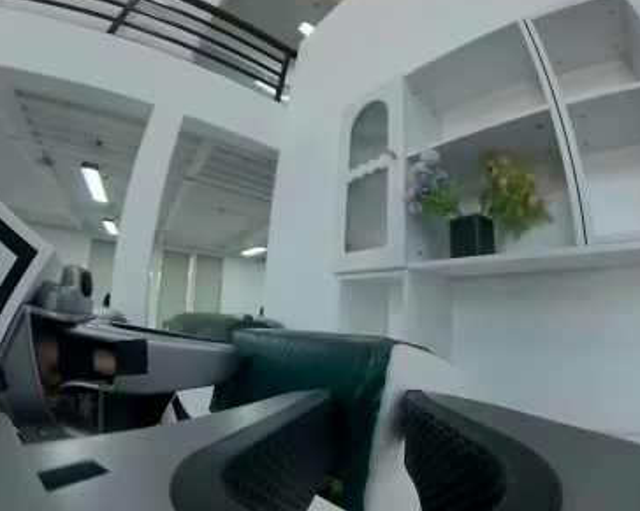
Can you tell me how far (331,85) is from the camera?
1630mm

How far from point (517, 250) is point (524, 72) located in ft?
1.90

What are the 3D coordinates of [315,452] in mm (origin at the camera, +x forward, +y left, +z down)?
(97, 5, 82)

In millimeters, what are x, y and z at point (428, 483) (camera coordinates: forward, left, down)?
(76, -36, 87)

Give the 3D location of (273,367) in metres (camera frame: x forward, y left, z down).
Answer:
(0.133, 0.025, 0.057)

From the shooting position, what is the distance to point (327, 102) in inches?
63.32

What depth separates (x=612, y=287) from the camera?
1.285 ft

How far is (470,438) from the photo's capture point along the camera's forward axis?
0.06 m

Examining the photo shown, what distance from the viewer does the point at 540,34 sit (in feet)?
1.41

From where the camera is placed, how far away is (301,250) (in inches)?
60.82

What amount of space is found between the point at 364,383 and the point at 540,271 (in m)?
0.70

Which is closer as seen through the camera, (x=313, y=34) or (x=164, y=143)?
(x=164, y=143)

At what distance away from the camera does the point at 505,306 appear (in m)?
0.61

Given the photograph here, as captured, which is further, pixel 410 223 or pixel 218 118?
pixel 218 118

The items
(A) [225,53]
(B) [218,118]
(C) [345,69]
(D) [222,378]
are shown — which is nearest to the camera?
(D) [222,378]

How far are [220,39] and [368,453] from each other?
10.152ft

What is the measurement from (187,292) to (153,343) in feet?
22.66

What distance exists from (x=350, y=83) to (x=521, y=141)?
1.24 meters

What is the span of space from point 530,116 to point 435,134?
0.41 metres

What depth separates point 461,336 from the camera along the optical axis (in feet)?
2.33

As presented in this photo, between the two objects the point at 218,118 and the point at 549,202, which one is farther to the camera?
the point at 218,118

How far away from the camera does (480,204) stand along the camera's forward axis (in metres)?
0.61

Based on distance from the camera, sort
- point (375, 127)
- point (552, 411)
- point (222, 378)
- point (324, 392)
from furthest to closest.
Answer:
point (375, 127)
point (552, 411)
point (222, 378)
point (324, 392)
